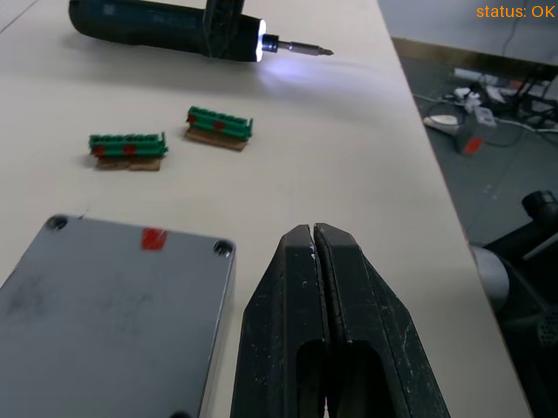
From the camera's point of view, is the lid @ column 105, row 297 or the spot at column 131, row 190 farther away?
spot at column 131, row 190

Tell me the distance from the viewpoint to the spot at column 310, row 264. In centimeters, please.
7.1

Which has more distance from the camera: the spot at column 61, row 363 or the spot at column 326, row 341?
spot at column 61, row 363

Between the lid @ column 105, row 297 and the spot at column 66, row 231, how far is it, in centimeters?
3.5

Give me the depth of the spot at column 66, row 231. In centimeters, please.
13.4

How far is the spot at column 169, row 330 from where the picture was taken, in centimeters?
11.6

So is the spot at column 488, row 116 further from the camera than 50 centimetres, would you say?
yes

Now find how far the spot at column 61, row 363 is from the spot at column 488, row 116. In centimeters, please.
132.5

